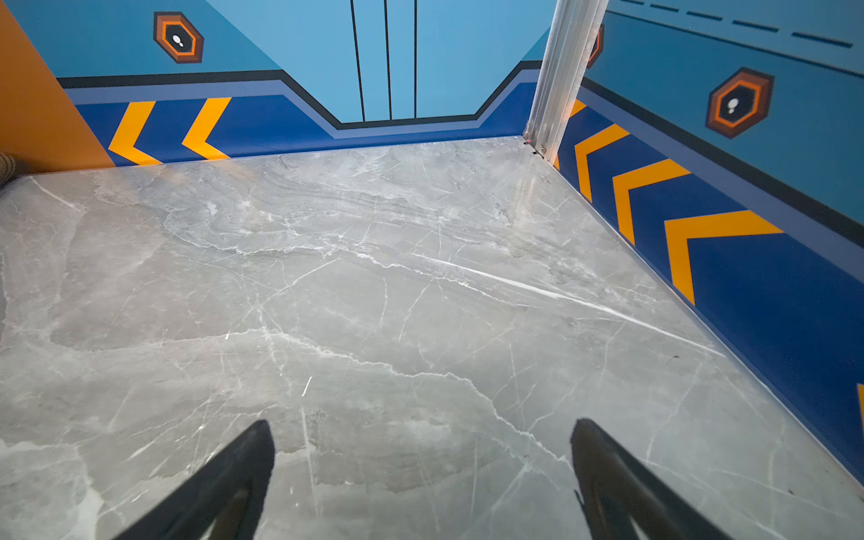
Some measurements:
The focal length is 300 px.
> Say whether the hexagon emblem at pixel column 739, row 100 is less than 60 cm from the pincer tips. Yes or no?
Yes.
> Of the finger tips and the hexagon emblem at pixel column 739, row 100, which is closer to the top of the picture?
The hexagon emblem at pixel column 739, row 100.
